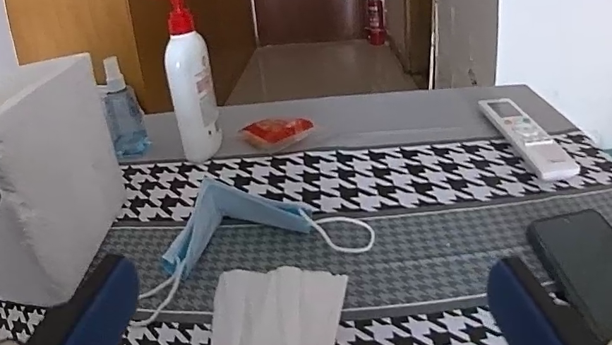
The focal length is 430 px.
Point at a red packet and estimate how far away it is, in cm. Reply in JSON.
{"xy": [277, 131], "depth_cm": 49.4}
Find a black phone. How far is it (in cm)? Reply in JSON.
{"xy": [607, 283], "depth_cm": 24.3}
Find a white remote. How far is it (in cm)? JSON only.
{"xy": [526, 139], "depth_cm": 42.7}
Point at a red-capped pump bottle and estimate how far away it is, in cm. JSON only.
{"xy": [190, 93], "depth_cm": 45.6}
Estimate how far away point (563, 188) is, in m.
0.374
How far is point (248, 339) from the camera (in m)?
0.254
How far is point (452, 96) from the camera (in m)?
0.605
